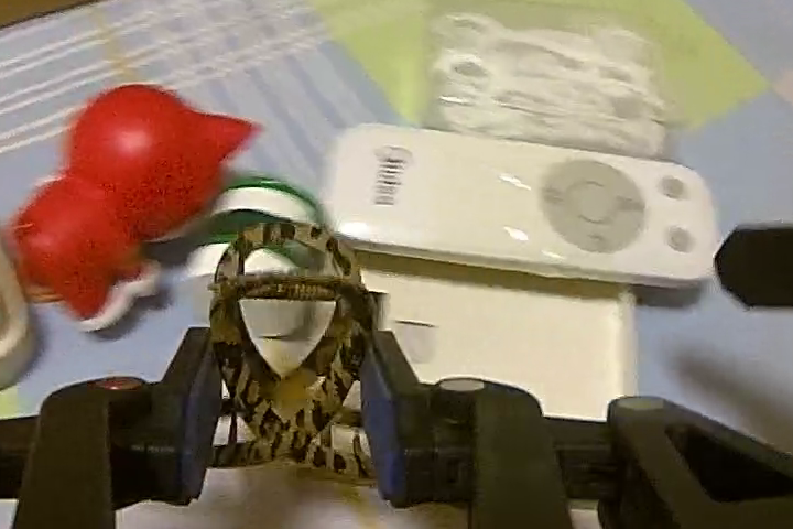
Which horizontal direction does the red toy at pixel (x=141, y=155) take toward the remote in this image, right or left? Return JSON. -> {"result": "right"}
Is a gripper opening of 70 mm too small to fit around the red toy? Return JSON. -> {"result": false}
